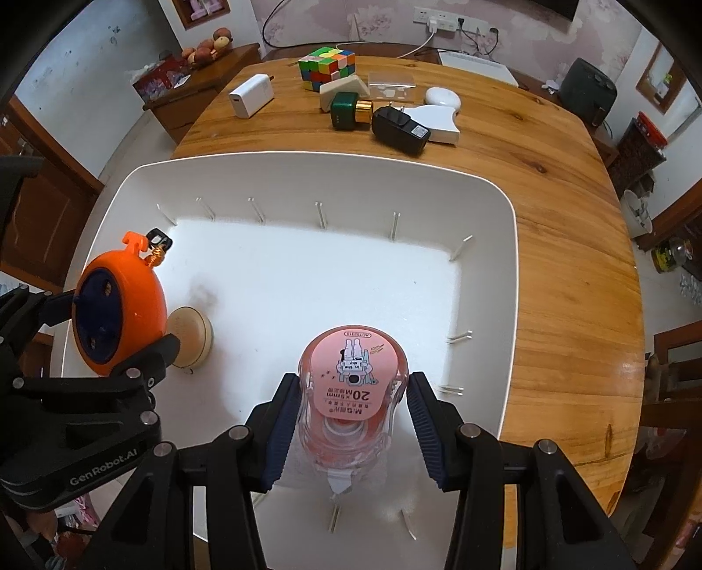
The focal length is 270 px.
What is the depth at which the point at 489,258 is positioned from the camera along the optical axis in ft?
0.502

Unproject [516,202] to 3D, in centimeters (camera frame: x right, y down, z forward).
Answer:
(16.5, -11.0, 22.5)

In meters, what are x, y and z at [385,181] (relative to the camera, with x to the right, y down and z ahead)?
(0.019, -0.080, 0.156)

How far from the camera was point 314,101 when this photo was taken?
0.275 meters

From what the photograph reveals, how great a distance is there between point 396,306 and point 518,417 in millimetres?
138

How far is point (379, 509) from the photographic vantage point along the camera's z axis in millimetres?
167

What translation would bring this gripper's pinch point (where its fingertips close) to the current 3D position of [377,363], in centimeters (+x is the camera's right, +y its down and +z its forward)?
(0.8, -1.5, -2.2)

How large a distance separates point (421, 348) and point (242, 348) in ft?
0.456

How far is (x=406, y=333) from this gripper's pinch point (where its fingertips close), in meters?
0.081

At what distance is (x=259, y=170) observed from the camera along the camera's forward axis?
0.531 ft

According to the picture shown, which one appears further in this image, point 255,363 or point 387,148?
point 387,148

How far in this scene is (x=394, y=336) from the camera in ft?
0.652

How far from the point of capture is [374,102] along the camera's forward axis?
0.269m

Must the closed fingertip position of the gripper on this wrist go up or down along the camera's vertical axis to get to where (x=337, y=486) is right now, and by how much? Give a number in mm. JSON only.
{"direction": "down", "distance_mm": 46}

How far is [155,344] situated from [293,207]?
0.144 m

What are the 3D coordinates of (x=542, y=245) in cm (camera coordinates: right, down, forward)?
(18.3, -6.3, 21.3)

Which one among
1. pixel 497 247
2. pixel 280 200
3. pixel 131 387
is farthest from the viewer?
pixel 280 200

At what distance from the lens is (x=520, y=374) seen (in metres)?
0.188

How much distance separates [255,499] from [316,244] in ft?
0.689

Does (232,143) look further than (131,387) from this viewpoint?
Yes

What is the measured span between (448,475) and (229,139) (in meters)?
0.380

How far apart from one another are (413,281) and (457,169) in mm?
138

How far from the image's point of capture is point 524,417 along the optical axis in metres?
0.179

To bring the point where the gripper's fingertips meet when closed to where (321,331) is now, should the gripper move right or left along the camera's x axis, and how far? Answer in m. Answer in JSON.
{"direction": "left", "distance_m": 0.026}

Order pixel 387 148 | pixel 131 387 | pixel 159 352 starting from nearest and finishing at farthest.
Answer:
pixel 131 387 → pixel 159 352 → pixel 387 148

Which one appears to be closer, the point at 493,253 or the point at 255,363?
the point at 493,253

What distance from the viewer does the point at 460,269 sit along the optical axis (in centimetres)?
20.4
